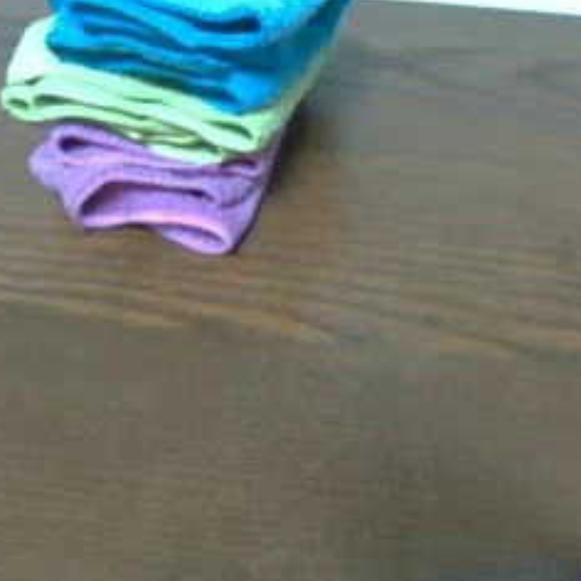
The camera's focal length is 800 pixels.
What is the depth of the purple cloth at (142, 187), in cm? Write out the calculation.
Physical size ~ 9.5 cm
Edge pixels: (44, 182), (262, 195)
Size in the image = sqrt((262 - 44)**2 + (195 - 182)**2) = 218 px
Depth = focal length * physical size / size in the image = 800 * 9.5 / 218 = 34.9 cm
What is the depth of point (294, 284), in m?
0.341
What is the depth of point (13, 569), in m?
0.242
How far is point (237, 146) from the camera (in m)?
0.336
